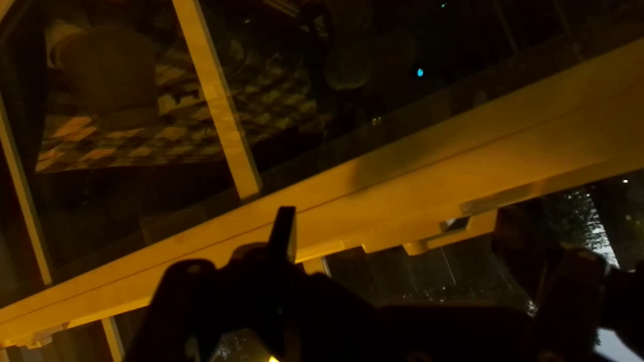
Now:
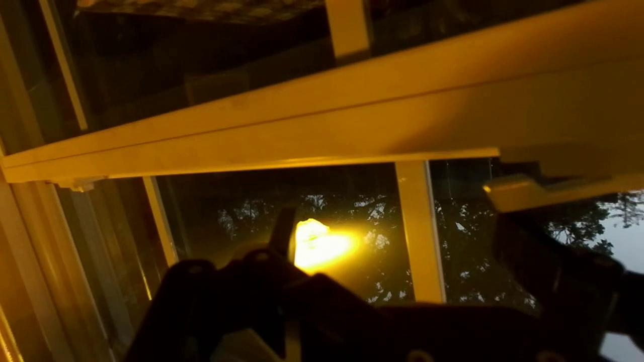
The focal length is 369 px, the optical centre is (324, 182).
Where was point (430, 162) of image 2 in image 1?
[326, 258]
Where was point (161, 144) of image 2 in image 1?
[119, 282]
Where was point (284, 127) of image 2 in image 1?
[212, 251]
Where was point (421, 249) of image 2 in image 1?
hidden
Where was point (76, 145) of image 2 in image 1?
[39, 299]
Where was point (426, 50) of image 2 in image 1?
[286, 191]
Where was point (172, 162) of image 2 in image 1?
[130, 296]
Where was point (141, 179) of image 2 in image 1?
[100, 322]
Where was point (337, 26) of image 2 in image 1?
[239, 180]
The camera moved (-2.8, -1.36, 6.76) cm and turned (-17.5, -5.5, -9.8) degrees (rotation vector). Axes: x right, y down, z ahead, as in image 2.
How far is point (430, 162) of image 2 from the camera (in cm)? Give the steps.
In image 1: (326, 258)
Lens distortion: small
With the camera's turn undone = (326, 258) rotated by (17.5, 5.5, 9.8) degrees = (358, 147)
Shift in x = 358 - 430 = -72 px
Pixels from centre = 358 - 324 = 34 px
Depth = (focal length * move right - pixels from centre * move ahead) / shift = (369 * (-2.8) - 34 * 6.76) / (-72) = (-1033.2 - 229.84) / (-72) = -1263.04 / (-72) = 17.5 cm
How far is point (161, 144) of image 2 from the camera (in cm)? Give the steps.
In image 1: (119, 282)
Lens distortion: small
With the camera's turn undone = (119, 282) rotated by (17.5, 5.5, 9.8) degrees = (163, 135)
Shift in y = 135 - 144 = -9 px, too small to triangulate
Depth: about 21.7 cm
